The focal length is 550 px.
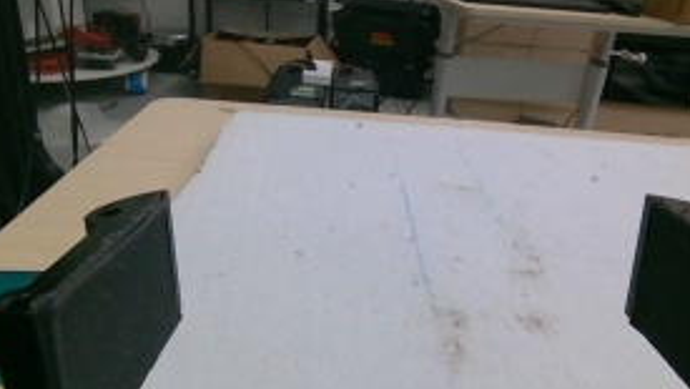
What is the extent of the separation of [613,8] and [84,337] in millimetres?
1836

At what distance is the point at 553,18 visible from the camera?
147.3cm

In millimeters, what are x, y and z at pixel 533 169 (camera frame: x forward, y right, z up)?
(409, 142, 19)

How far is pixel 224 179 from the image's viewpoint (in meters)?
0.354

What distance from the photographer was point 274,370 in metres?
0.204

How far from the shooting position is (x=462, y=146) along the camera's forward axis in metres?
0.444

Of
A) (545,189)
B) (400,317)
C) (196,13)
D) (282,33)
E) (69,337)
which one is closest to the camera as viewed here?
(69,337)

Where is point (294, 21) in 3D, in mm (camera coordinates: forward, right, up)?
(3155, -290, 1004)

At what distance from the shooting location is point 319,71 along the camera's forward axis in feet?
5.664

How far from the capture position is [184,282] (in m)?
0.251

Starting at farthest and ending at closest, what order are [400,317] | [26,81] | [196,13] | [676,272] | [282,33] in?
[196,13], [282,33], [26,81], [400,317], [676,272]

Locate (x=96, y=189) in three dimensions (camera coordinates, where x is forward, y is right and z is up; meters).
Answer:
(0.361, -0.164, 0.003)

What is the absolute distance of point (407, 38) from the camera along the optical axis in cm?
265.0

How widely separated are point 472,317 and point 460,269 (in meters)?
0.039

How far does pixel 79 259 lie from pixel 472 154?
384 mm

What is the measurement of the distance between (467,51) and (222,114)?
227.6cm

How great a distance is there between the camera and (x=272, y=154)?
0.398 meters

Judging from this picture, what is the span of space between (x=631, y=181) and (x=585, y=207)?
77 millimetres

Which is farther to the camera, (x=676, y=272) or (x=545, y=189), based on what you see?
(x=545, y=189)

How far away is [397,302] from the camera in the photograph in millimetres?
248

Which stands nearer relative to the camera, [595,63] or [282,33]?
[595,63]

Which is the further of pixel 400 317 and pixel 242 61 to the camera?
pixel 242 61

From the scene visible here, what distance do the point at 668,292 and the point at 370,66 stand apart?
273.3 cm
